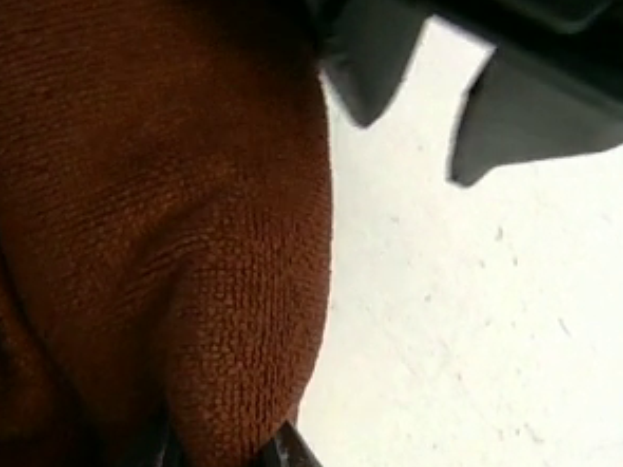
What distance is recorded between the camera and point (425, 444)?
0.27m

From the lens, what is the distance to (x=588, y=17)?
91 mm

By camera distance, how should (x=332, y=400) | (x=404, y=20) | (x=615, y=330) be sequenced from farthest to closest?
(x=615, y=330) → (x=332, y=400) → (x=404, y=20)

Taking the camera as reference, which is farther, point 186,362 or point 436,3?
point 186,362

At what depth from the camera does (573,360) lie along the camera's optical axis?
37.4 centimetres

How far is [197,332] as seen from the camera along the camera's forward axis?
127 millimetres

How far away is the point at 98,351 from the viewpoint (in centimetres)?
13.8

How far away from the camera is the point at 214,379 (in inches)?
4.90

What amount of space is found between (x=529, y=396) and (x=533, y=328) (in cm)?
2.9

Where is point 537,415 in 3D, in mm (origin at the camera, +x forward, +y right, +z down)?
(340, 91, 74)

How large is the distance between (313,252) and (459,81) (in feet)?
0.68

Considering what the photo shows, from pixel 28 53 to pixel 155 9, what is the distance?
2.2cm

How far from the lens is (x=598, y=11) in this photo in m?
0.09

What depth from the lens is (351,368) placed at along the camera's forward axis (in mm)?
250

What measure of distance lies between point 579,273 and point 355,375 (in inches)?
7.13

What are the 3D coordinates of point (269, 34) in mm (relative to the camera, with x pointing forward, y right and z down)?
(146, -8, -33)

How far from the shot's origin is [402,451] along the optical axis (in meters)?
0.26

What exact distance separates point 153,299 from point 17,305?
0.112ft

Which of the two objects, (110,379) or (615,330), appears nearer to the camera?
(110,379)

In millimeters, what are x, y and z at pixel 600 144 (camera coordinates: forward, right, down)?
(116, 38, -11)

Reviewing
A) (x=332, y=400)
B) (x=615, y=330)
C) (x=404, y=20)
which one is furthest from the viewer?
(x=615, y=330)

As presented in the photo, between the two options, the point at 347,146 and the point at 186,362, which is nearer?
the point at 186,362
